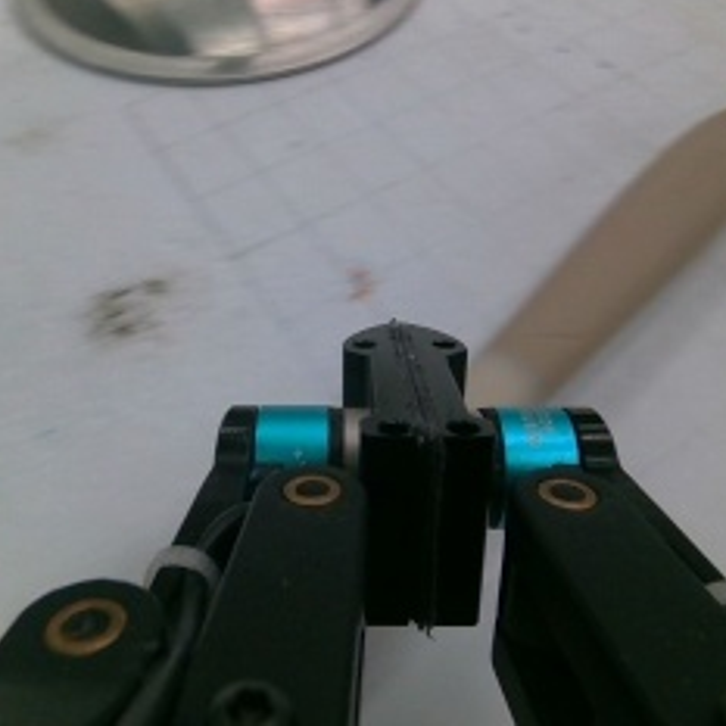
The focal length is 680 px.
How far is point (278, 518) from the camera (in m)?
0.06
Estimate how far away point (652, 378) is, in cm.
14.8
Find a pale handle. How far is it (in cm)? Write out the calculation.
Pixel: (671, 210)
Opposite edges: (588, 227), (652, 291)
Span in the image = sqrt((652 - 588)^2 + (291 - 227)^2) = 91 px
True span ≈ 2.3 cm
Distance from the camera = focal length * true span / span in the image = 680 * 2.3 / 91 = 17.2 cm
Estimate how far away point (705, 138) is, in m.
0.18
